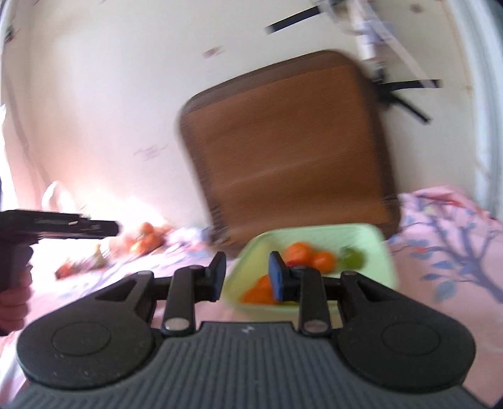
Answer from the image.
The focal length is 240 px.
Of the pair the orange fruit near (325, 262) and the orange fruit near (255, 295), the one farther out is the orange fruit near (325, 262).
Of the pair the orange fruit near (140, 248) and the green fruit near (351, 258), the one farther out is the orange fruit.
